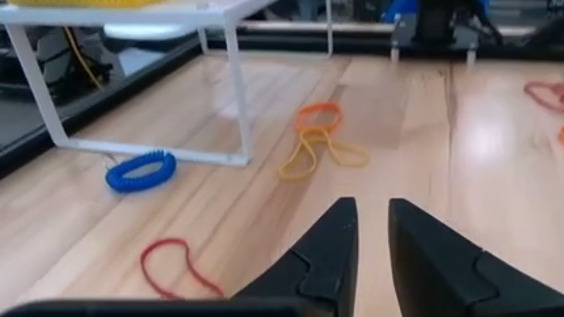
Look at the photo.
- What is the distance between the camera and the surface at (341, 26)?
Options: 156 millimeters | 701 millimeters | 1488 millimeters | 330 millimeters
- 701 millimeters
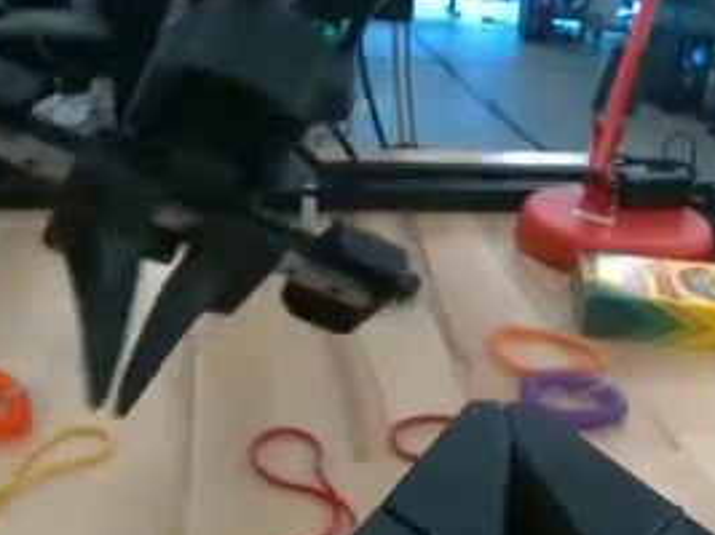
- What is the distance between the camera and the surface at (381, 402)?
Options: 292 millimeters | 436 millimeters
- 436 millimeters
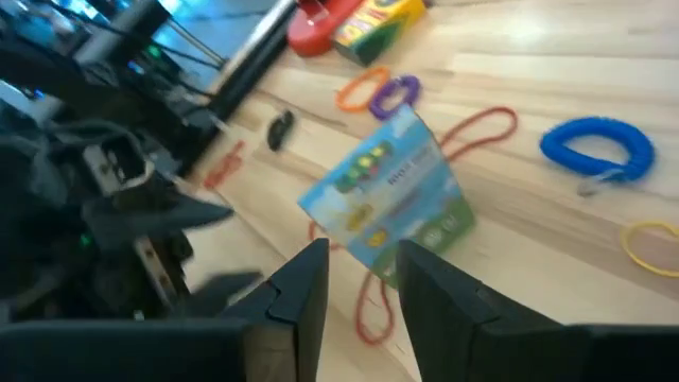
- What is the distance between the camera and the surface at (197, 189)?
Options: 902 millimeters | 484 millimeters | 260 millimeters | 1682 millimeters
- 484 millimeters
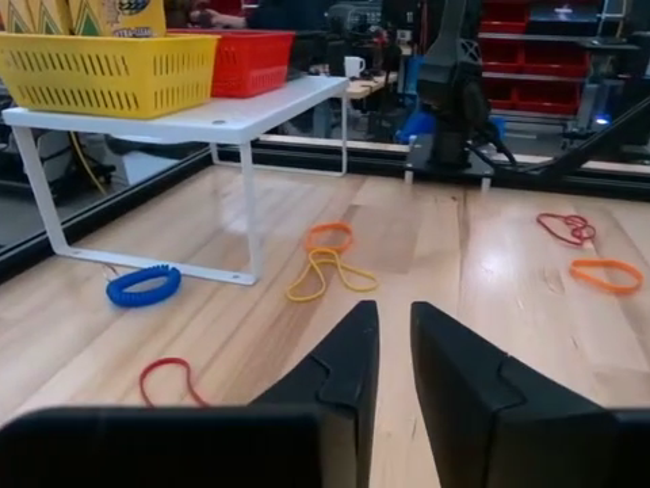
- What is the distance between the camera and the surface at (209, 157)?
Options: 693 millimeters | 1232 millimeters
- 693 millimeters
